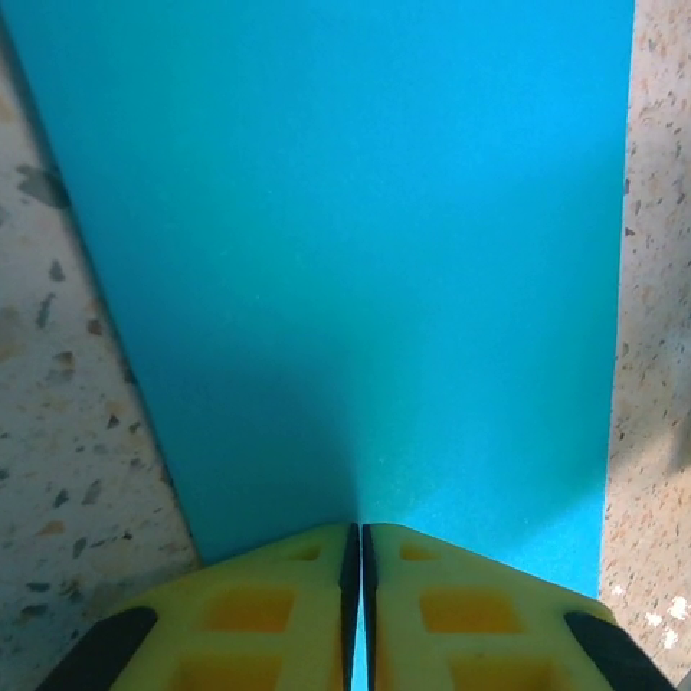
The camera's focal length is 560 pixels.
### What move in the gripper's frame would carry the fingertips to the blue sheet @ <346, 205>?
0.2cm to the left; 5.5cm up; 0.7cm forward.

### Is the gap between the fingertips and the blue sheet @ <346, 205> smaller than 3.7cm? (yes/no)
No.

